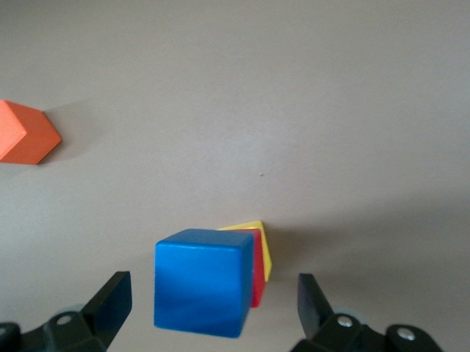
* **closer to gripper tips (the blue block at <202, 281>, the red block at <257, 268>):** The blue block.
